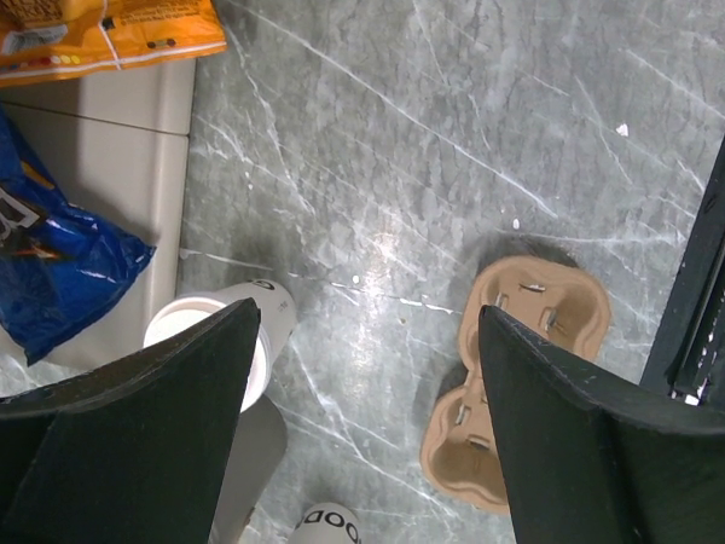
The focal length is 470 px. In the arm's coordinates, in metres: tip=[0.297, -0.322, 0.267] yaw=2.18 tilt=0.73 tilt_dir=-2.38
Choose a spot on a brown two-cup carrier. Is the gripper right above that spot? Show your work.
Brown two-cup carrier: at (467, 459)
Spot straight below the gripper: (421, 230)
Offset right in the image ≈ 0.045 m
Offset up in the image ≈ -0.198 m
Image right, in the arm's axes = (cos(yaw), sin(yaw)) = (cos(2.18), sin(2.18)) = (-0.572, 0.820)
Image up, in the arm's axes = (-sin(yaw), cos(yaw)) = (-0.820, -0.572)
Move = offset right × image right + offset up × image up = 0.045 × (-0.572, 0.820) + (-0.198) × (-0.820, -0.572) = (0.137, 0.150) m
Target = tip + move = (0.297, -0.322) + (0.137, 0.150) = (0.434, -0.172) m
Length of the move = √(0.137² + 0.150²) = 0.203 m
Lined up (within 0.02 m)? 0.203 ≥ 0.02, so no
